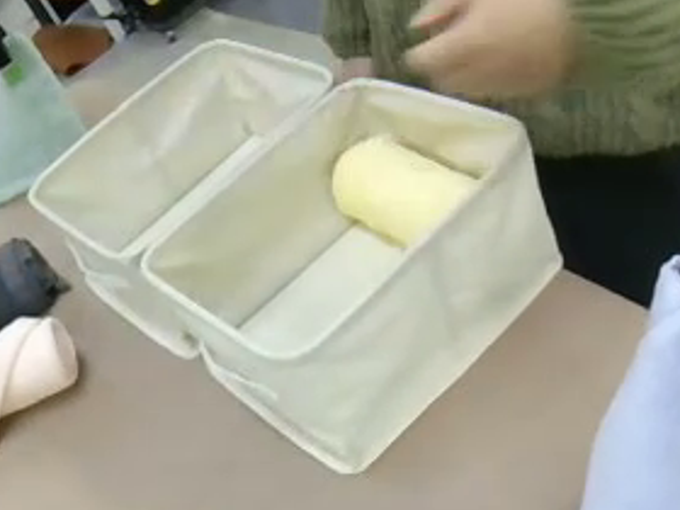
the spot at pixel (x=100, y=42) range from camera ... 138.6 inches
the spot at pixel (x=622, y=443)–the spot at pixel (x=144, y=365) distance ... 19.5 inches
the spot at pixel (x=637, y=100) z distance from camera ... 29.6 inches
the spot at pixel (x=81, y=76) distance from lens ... 133.9 inches
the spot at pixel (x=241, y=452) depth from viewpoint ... 28.8 inches
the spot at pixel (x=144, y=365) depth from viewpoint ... 33.2 inches
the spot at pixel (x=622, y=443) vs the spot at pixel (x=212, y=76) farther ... the spot at pixel (x=212, y=76)
